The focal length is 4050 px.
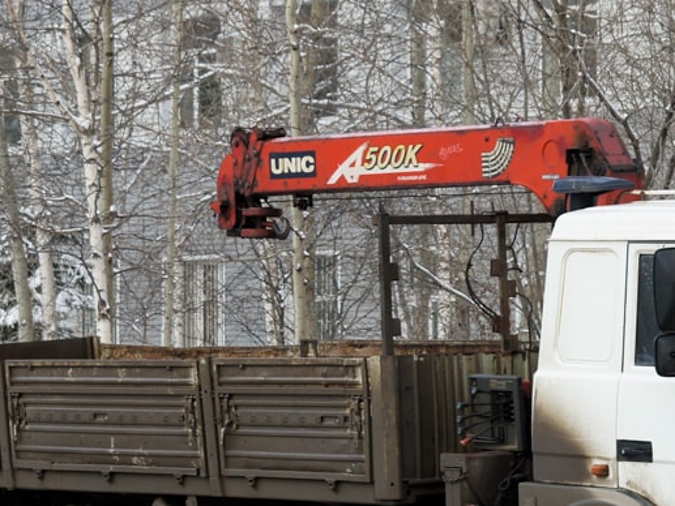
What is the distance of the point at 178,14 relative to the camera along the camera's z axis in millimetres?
41302

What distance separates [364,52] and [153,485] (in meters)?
15.9

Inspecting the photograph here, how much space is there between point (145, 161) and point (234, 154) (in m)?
20.6

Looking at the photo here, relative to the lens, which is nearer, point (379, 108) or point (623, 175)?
point (623, 175)

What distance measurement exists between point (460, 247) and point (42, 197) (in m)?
8.93

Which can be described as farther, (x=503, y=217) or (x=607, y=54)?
(x=607, y=54)

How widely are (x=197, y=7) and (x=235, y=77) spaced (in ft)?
3.80

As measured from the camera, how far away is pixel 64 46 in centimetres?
4208

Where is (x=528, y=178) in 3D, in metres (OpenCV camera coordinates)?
(1.02, -0.40, 21.69)

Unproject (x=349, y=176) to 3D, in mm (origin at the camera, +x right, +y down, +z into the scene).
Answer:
(68, -441, 23355)

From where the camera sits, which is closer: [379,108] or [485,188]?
[485,188]

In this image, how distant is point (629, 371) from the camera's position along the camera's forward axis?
1911 cm

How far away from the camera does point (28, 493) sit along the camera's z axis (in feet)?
86.4

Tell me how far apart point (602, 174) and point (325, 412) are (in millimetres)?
1942

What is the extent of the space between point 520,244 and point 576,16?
7.77 ft

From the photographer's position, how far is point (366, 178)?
23087 mm

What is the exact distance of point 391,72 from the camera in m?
40.1

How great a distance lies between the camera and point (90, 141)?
1400 inches

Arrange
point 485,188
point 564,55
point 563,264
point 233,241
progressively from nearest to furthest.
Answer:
point 563,264 < point 485,188 < point 564,55 < point 233,241

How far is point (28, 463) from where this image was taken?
24.8 metres

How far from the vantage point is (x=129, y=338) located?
52.7 m

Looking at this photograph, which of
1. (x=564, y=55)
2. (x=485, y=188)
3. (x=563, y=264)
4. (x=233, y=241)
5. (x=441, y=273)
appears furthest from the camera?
(x=233, y=241)

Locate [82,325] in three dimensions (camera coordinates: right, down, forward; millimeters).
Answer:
(-3437, 979, 54731)
